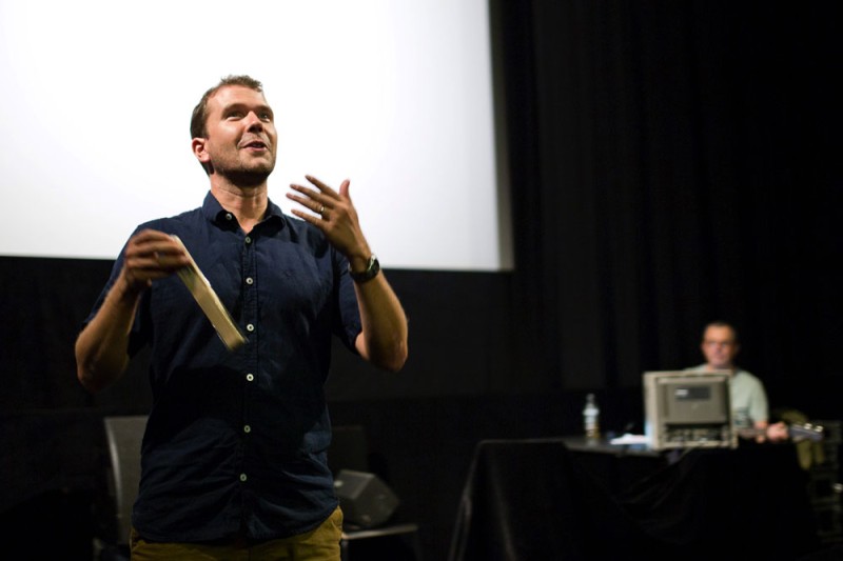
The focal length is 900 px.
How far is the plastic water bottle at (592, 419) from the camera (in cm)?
494.5
